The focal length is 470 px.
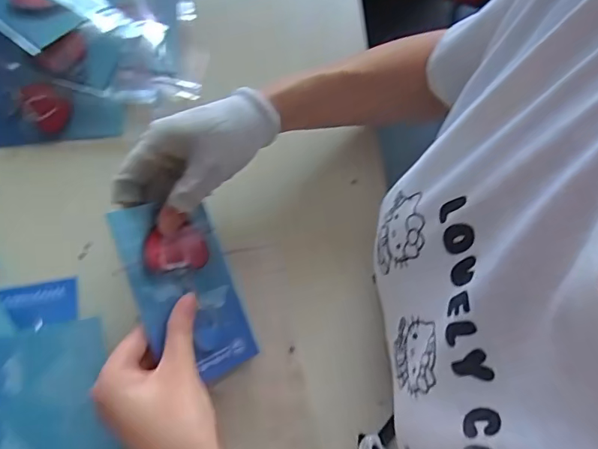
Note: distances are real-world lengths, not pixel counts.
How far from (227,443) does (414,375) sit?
14.8cm

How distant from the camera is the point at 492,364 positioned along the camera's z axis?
0.231m

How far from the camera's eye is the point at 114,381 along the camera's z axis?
27.1cm

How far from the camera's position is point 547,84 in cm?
23.5

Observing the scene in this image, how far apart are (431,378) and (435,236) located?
0.079 meters

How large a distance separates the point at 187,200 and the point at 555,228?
0.226 m

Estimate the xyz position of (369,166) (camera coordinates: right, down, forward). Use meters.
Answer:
(0.066, -0.055, 0.450)

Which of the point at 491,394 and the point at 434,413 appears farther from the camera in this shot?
the point at 434,413

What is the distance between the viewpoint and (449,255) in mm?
269

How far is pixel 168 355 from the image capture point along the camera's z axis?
0.964 feet

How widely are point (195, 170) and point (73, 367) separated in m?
0.166

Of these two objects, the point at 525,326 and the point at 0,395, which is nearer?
the point at 525,326

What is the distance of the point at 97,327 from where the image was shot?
337 mm

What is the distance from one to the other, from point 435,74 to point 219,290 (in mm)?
243

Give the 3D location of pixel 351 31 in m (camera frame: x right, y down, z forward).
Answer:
(0.138, -0.513, 1.264)

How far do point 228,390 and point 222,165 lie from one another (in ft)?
0.550

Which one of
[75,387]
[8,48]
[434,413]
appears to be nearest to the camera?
[434,413]

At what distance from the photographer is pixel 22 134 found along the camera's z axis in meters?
0.407

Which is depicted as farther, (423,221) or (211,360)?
(211,360)

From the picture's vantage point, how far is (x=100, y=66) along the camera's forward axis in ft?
1.402

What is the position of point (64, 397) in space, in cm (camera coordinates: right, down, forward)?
(-16.4, 12.1, 31.4)

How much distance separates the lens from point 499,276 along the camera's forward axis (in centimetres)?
23.2

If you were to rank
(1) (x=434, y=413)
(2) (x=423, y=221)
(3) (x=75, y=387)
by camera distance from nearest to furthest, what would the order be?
(1) (x=434, y=413), (2) (x=423, y=221), (3) (x=75, y=387)
